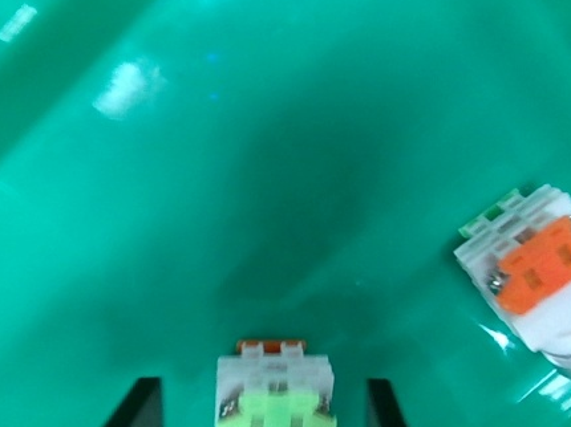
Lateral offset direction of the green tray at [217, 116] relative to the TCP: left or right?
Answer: left
